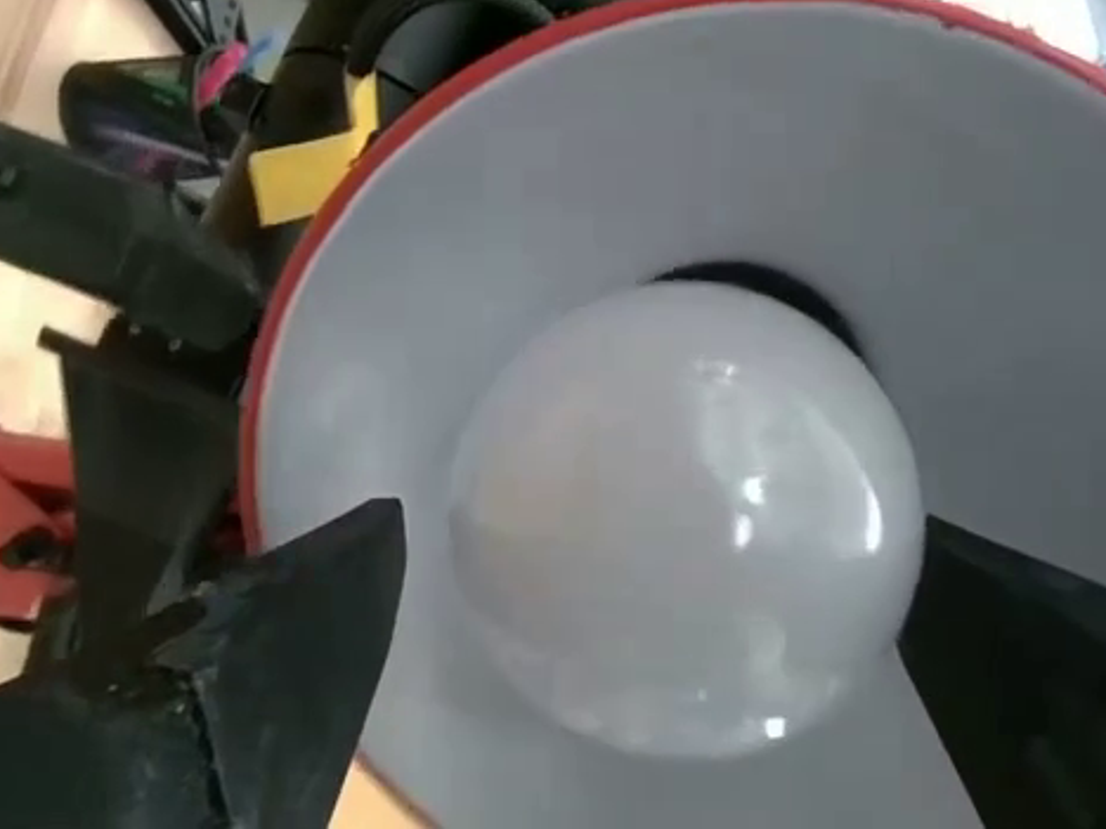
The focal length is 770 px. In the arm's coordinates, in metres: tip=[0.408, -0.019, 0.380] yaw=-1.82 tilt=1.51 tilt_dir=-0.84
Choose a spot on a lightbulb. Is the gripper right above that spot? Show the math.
Lightbulb: pixel (684, 549)
Spot straight below the gripper: (642, 537)
Offset right in the picture: about -0.019 m, after correcting for the viewing angle (in raw pixels, the point is right of the landing spot)
Offset up in the picture: about -0.011 m
Picture right, in the arm's axes = (cos(yaw), sin(yaw)) = (cos(-1.82), sin(-1.82)) = (-0.247, -0.969)
Picture up, in the arm's axes = (-sin(yaw), cos(yaw)) = (0.969, -0.247)
Move = offset right * picture right + offset up * picture up = -0.019 * (-0.247, -0.969) + (-0.011) * (0.969, -0.247) = (-0.006, 0.021) m
Goal = tip + move = (0.408, -0.019) + (-0.006, 0.021) = (0.402, 0.002) m
Length of the move = sqrt((-0.006)^2 + 0.021^2) = 0.022 m
Lined up (within 0.02 m)? 0.022 >= 0.02, so no
